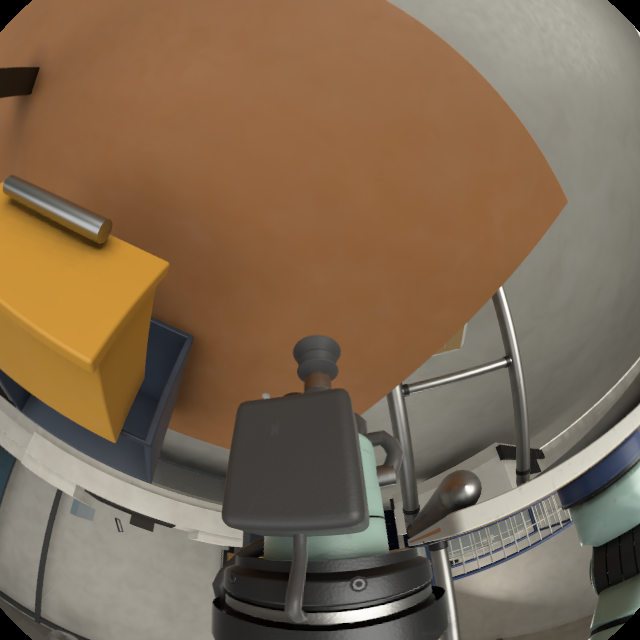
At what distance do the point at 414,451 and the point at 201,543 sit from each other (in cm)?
488.7

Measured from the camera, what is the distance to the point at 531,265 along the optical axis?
1.053 meters

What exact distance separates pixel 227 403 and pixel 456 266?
37.8 centimetres

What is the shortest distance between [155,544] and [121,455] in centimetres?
581.9

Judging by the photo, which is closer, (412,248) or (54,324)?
(54,324)

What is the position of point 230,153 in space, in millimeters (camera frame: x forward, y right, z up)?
(177, -75, 139)

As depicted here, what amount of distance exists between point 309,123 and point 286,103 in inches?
1.02

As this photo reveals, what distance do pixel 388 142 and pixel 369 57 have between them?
0.080 m

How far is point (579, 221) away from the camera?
863 mm

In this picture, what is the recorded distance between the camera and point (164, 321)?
280mm

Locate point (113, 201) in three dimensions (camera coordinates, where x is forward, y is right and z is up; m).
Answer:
(0.185, -0.209, 0.120)

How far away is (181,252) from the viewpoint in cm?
22.9

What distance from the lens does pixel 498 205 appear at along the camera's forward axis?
0.205 m

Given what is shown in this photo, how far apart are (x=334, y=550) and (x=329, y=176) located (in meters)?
0.232

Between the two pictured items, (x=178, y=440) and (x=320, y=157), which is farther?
(x=178, y=440)

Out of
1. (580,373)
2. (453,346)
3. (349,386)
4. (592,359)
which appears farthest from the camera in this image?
(580,373)

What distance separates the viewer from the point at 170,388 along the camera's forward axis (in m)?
0.229

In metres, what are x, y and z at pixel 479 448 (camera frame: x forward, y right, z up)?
(2.599, 2.041, -1.644)

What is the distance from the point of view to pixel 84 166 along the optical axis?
0.503 ft

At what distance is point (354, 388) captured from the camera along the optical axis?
0.368 metres

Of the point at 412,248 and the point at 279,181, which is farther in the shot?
the point at 412,248

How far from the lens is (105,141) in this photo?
0.145 meters

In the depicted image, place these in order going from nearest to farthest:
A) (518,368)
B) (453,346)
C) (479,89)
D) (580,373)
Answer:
1. (479,89)
2. (518,368)
3. (453,346)
4. (580,373)
